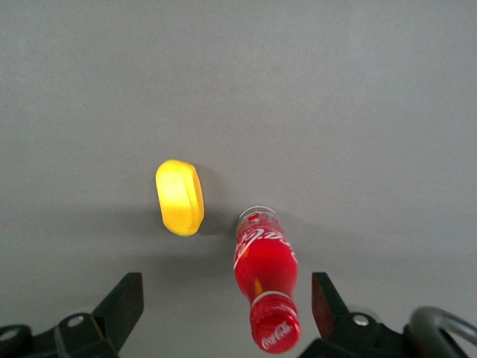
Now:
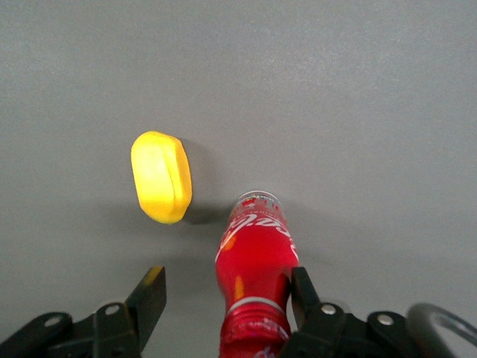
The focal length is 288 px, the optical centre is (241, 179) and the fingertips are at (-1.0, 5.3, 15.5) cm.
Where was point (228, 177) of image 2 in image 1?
[234, 195]
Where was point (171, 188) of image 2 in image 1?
[189, 207]
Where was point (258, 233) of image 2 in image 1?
[268, 245]
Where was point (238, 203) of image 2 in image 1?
[245, 218]
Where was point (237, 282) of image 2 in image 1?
[256, 282]
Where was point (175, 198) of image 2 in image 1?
[193, 215]
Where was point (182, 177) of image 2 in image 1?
[197, 198]
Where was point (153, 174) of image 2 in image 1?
[175, 197]
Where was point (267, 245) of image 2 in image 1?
[275, 254]
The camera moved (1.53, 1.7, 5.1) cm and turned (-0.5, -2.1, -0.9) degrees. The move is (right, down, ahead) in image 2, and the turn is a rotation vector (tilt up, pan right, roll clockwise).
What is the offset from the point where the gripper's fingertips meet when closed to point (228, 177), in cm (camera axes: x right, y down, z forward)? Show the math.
In image 1: (234, 195)
Lens distortion: small
With the camera's turn undone = (234, 195) rotated by (0.5, 2.1, 0.9) degrees = (244, 192)
Parallax in x = 244 − 228 = 16 px
Pixels from centre = 244 − 241 = 3 px
Depth = (focal length × move right − pixels from centre × move ahead) / parallax = (288 × 1.53 − 3 × 5.1) / 16 = (440.64 − 15.3) / 16 = 425.34 / 16 = 26.6 cm
Right of the camera = (x − centre x) × depth / focal length = (228 − 241) × 26.6 / 288 = -1.2 cm
Down from the camera = (y − centre y) × depth / focal length = (177 − 179) × 26.6 / 288 = -0.2 cm
From the fingertips = (right, down, depth) − fingertips = (-1.2, -0.2, 26.6) − (-1.0, 5.3, 15.5) = (-0.2, -5.5, 11.1) cm
Between the fingers? no
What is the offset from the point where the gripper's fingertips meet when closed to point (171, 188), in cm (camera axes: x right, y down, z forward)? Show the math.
In image 1: (189, 207)
Lens distortion: small
With the camera's turn undone = (189, 207) rotated by (0.5, 2.1, 0.9) degrees = (199, 204)
Parallax in x = 199 − 171 = 28 px
Pixels from centre = 199 − 241 = -42 px
Depth = (focal length × move right − pixels from centre × move ahead) / parallax = (288 × 1.53 − (-42) × 5.1) / 28 = (440.64 − (-214.2)) / 28 = 654.84 / 28 = 23.4 cm
Right of the camera = (x − centre x) × depth / focal length = (171 − 241) × 23.4 / 288 = -5.7 cm
Down from the camera = (y − centre y) × depth / focal length = (188 − 179) × 23.4 / 288 = 0.7 cm
From the fingertips = (right, down, depth) − fingertips = (-5.7, 0.7, 23.4) − (-1.0, 5.3, 15.5) = (-4.7, -4.6, 7.9) cm
Between the fingers? no
